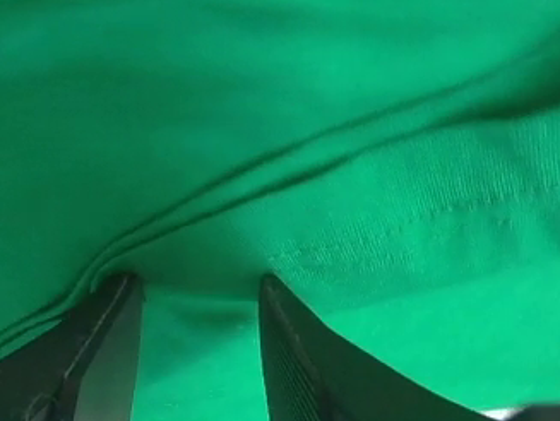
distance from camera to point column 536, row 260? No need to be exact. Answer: around 6 inches
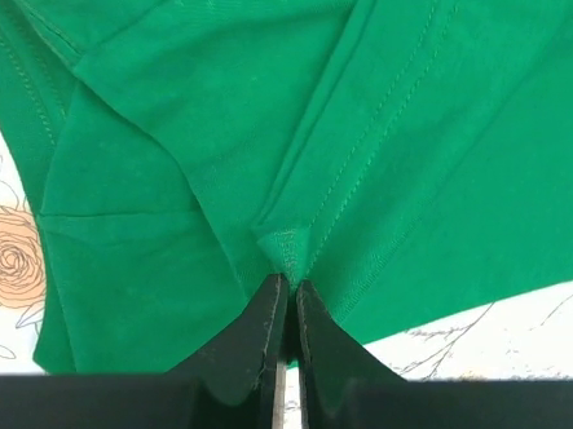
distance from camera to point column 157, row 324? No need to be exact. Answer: around 8 inches
